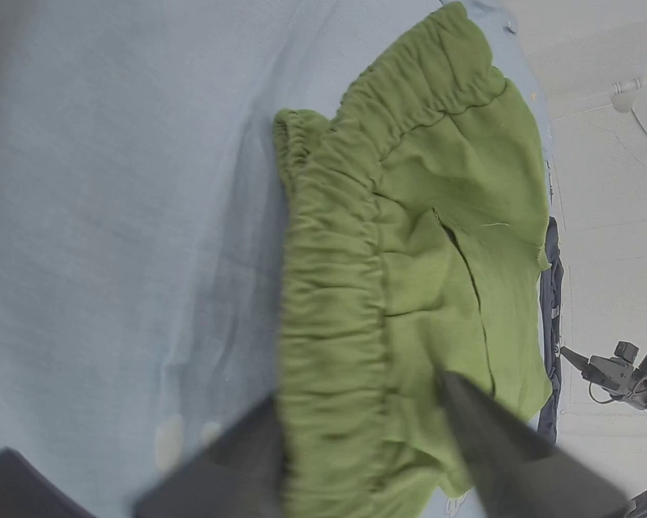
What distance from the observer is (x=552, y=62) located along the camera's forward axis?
0.886m

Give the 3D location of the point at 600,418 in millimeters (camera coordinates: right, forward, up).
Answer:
(858, 518, -563)

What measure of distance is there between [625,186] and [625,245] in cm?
23.4

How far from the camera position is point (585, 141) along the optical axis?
70.3 cm

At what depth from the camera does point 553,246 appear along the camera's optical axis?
1.772 feet

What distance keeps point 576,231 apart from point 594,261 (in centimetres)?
13.7

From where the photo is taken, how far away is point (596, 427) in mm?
517

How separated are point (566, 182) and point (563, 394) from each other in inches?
32.04

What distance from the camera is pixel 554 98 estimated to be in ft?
2.694

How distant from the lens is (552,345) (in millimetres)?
478

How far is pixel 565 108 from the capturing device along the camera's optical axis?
30.59 inches

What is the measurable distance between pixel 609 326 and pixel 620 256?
250 mm

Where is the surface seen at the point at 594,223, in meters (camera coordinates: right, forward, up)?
(0.968, 0.662, 0.111)

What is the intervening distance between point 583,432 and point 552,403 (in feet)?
1.531

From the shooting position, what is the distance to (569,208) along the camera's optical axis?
2.464ft

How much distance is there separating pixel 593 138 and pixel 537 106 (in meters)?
0.593

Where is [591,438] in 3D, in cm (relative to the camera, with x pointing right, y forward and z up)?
(82.8, 51.6, -63.1)

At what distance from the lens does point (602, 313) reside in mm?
599
